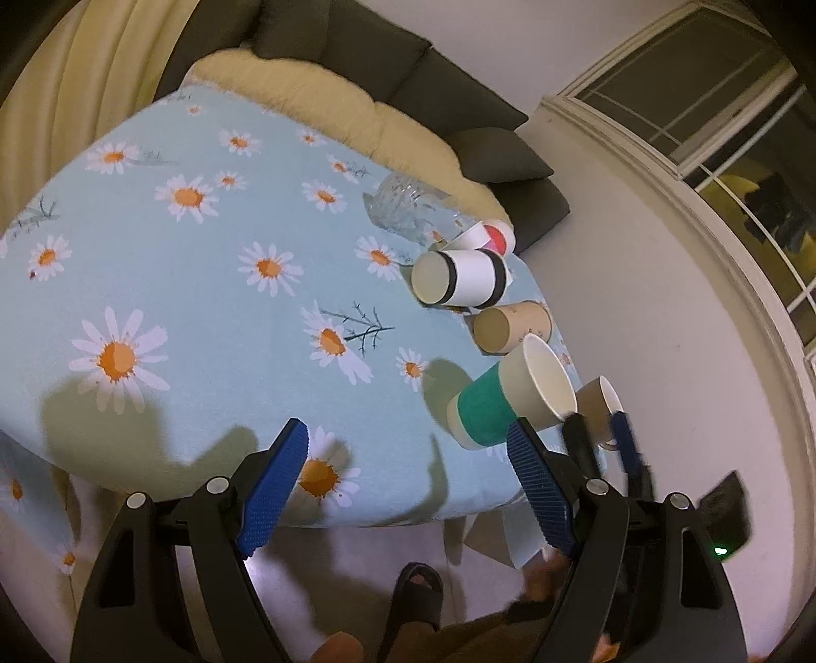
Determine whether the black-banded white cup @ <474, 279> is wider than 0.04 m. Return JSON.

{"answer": true}

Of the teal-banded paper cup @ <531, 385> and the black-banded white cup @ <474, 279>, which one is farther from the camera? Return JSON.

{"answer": "black-banded white cup"}

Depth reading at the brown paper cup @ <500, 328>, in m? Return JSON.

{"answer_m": 0.337}

